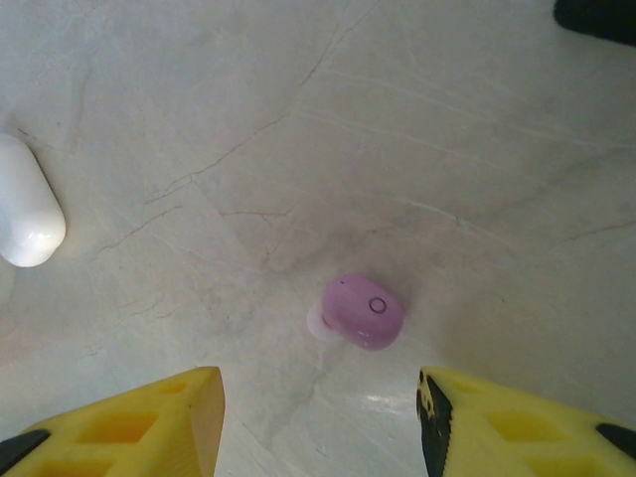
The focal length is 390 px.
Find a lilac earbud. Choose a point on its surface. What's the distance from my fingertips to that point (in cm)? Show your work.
Where the fingertips would meet: pixel (319, 387), depth ≈ 9.3 cm
Lilac earbud: pixel (359, 310), depth ≈ 9.9 cm
Forward = object depth - fingertip depth = 9.9 - 9.3 = 0.6 cm
Right of the fingertips ≈ 1.0 cm
Down from the fingertips ≈ -1.7 cm
Straight-line distance = sqrt(forward^2 + right^2 + down^2) = sqrt(0.6^2 + 1.0^2 + (-1.7)^2) = 2.1 cm
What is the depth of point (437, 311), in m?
0.097
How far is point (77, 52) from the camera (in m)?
0.151
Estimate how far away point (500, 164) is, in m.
0.083
